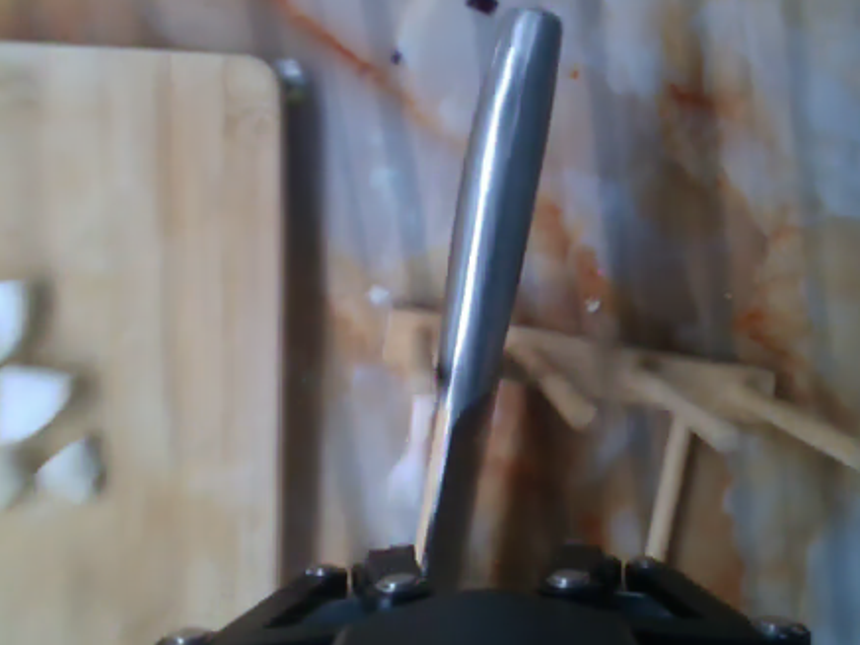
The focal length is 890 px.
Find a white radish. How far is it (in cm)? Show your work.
Pixel: (28, 395)
Endpoints: (30, 367), (30, 436)
Apparent size = 436 - 367 = 69 px
True size: about 2.4 cm
Depth = focal length * true size / apparent size = 890 * 2.4 / 69 = 31.0 cm
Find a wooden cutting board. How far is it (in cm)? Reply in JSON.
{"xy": [71, 164], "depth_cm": 31.0}
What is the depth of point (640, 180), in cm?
35.4
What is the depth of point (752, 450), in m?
0.378
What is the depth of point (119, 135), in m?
0.310
